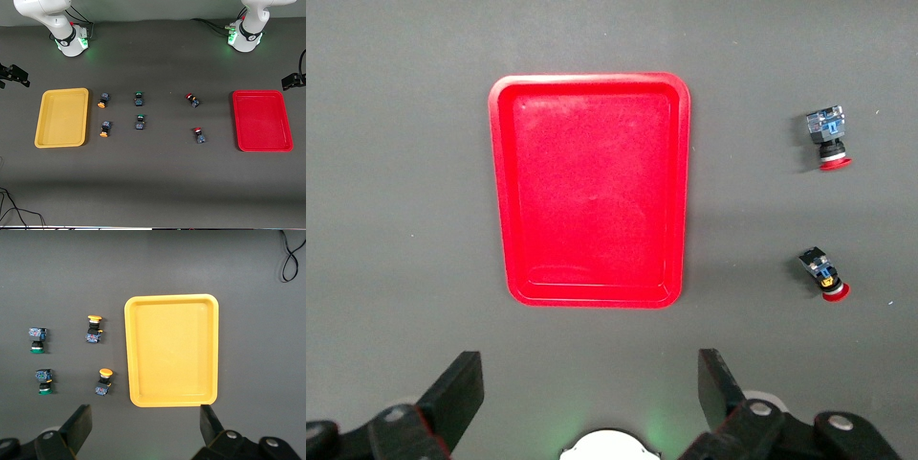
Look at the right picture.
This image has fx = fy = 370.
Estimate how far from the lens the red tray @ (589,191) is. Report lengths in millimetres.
Depth: 539 mm.
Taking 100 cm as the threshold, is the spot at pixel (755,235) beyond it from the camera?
no
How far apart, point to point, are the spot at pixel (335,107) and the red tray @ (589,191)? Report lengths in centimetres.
I'd say 38.2 cm.
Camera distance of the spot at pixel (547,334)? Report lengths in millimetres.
Somewhere near 619 mm.
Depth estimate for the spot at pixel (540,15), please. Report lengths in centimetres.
It's about 47.4 cm away.
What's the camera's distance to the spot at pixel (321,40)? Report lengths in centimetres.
Approximately 49.9 cm.
